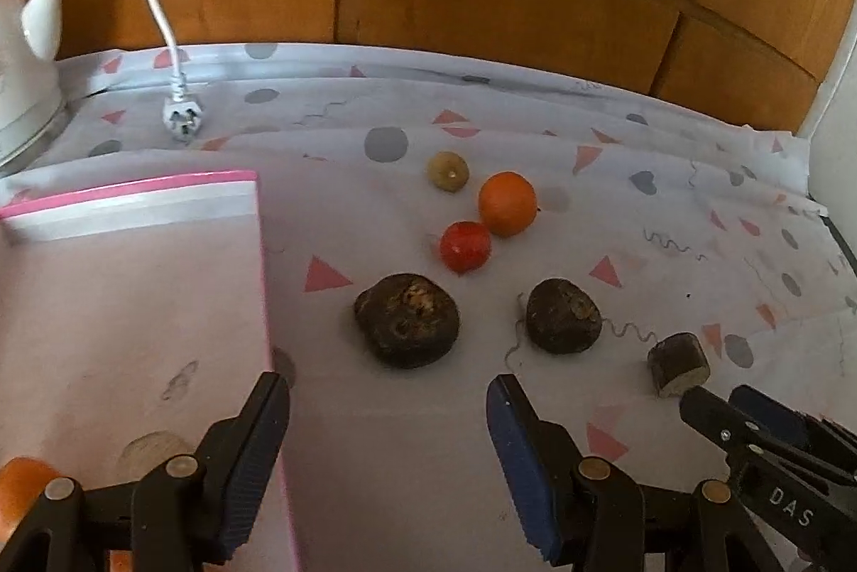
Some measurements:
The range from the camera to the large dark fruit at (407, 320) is 18.9 cm.
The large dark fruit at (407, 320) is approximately 4.5 cm in width.
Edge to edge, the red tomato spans 2.8 cm.
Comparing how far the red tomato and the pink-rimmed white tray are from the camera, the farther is the red tomato.
